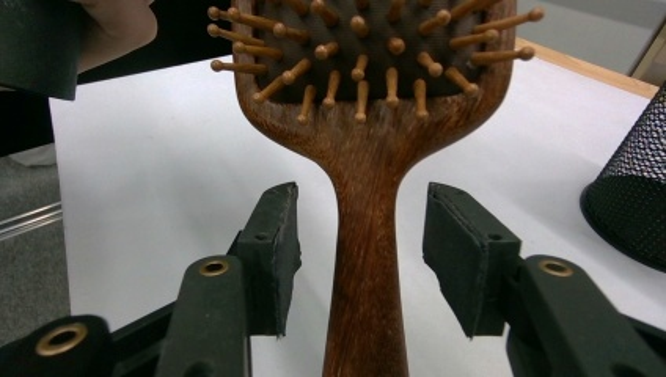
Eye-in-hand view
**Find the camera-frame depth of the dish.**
No dish in view, so I can't say.

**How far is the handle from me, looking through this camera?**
9.9 cm

